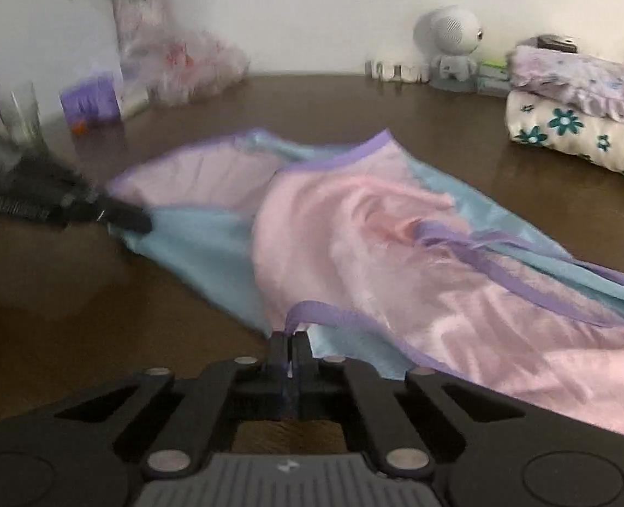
The spot at pixel column 621, row 371 sits fifteen centimetres from the camera.
From the viewpoint of this photo, the spot at pixel column 505, row 418 is seven centimetres away.
From the lens, the spot at pixel column 25, row 213 is about twenty centimetres away.
Measured from the camera, the spot at pixel column 204, row 50 is seventy-four centimetres away.
